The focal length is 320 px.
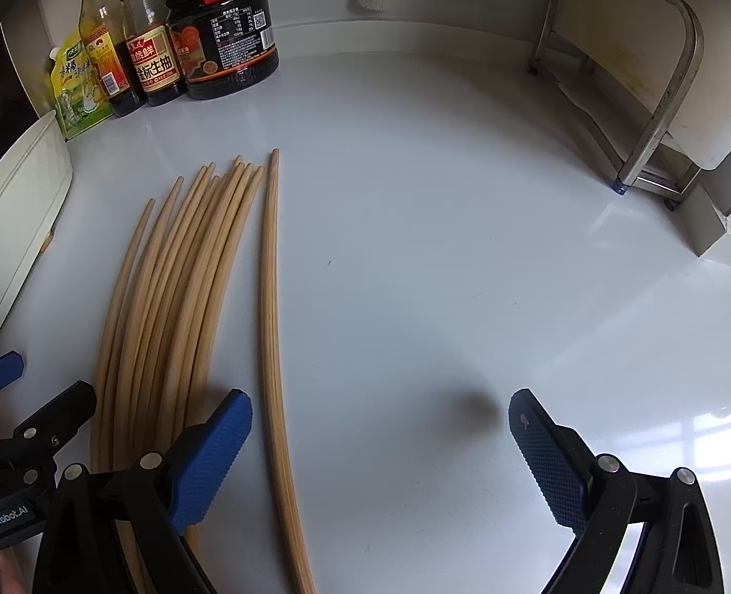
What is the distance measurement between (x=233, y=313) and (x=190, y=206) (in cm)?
8.1

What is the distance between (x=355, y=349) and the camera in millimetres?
128

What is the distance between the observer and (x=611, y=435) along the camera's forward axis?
0.103 metres

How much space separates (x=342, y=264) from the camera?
0.147 m

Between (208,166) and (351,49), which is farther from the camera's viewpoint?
(351,49)

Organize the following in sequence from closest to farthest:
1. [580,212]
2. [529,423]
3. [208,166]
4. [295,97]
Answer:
1. [529,423]
2. [580,212]
3. [208,166]
4. [295,97]

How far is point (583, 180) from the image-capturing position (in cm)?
17.8

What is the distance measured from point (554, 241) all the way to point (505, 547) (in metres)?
0.153

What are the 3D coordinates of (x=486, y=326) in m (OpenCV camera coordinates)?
(0.052, 0.012, 0.130)

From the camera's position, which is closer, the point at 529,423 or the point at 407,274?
the point at 529,423

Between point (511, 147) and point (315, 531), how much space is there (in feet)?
0.812

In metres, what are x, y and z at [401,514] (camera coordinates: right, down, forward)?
(0.012, 0.079, 0.097)

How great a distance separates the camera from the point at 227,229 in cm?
15.3

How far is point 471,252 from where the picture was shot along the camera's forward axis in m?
0.149

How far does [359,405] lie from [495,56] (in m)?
0.386

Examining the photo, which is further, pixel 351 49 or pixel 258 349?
pixel 351 49

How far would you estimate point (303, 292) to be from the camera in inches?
5.54

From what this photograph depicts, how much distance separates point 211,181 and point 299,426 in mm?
157

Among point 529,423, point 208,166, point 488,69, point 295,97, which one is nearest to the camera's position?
point 529,423

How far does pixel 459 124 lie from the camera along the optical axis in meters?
0.203

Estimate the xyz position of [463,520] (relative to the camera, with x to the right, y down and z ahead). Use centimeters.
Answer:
(3.6, 8.4, 9.4)

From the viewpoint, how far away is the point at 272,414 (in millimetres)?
114

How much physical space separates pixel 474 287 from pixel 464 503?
0.305ft
